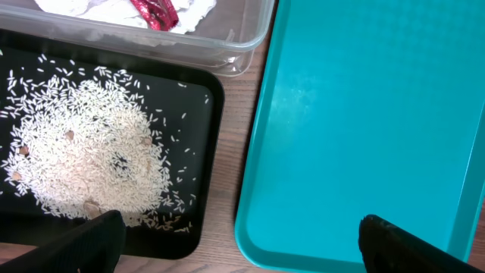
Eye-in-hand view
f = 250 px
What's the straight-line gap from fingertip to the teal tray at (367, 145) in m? 0.256 metres
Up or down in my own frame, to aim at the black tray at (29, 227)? Down
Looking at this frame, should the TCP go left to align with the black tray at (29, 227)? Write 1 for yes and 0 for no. 1
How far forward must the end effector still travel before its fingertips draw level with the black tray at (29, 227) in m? 0.113 metres
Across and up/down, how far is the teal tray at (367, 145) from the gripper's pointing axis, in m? Right: 0.152 metres and down: 0.068 metres
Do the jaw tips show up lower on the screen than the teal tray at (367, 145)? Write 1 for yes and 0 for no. 1
